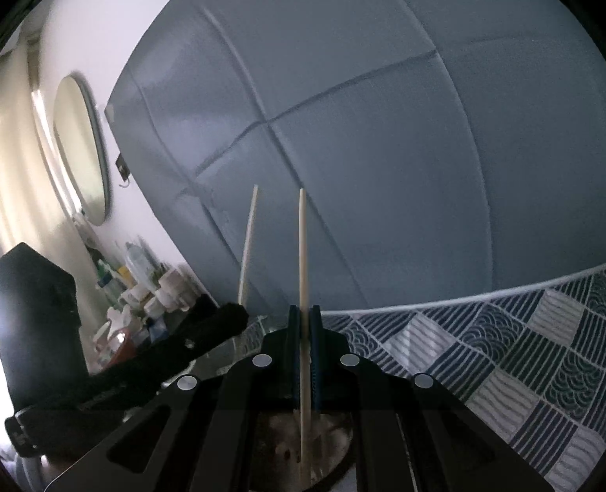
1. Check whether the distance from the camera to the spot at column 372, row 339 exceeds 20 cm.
yes
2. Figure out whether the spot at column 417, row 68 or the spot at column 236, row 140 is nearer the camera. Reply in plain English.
In the depth comparison of the spot at column 236, row 140 and the spot at column 417, row 68, the closer one is the spot at column 417, row 68.
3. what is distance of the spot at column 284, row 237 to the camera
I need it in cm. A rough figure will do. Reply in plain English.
The distance from the camera to the spot at column 284, row 237 is 36 cm.
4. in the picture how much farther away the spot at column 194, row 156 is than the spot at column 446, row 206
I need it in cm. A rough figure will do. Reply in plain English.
Behind the spot at column 446, row 206, at a greater camera distance, sits the spot at column 194, row 156, by 11 cm.
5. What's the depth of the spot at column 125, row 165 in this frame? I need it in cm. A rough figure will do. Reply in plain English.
The spot at column 125, row 165 has a depth from the camera of 44 cm.
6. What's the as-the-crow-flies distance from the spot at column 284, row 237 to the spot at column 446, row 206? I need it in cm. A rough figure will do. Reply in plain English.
The spot at column 446, row 206 lies at a distance from the spot at column 284, row 237 of about 23 cm.
